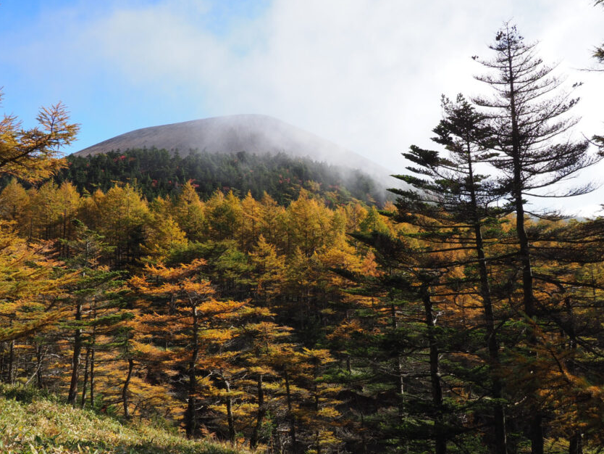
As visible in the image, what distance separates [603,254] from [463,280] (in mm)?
2886

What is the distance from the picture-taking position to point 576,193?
28.1 feet

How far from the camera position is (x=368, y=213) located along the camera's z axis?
42.4 metres

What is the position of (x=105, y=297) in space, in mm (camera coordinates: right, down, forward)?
(-10723, 3826, 18562)

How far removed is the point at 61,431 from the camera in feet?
27.2

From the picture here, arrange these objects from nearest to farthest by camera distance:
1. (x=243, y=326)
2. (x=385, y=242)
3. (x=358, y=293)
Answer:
(x=385, y=242) < (x=358, y=293) < (x=243, y=326)

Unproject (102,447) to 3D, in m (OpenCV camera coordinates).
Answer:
(-3.87, 4.27, 6.68)

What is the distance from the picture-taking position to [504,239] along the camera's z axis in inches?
397

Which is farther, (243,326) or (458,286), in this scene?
(243,326)

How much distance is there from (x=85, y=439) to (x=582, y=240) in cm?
1207

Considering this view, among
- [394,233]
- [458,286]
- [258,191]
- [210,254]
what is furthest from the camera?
[258,191]

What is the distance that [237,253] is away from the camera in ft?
103

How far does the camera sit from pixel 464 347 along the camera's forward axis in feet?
35.1

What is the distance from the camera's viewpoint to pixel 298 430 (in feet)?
84.3

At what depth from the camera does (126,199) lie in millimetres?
41859

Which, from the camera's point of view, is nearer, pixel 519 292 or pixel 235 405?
pixel 519 292

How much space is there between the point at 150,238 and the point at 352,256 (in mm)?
22718

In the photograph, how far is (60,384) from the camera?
25.4m

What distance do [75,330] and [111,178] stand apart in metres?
61.6

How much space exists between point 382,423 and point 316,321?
789 inches

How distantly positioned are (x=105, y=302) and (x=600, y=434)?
71.6ft

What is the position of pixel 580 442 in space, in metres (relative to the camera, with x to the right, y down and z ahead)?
(11.64, 8.97, 15.00)

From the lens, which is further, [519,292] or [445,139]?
[445,139]
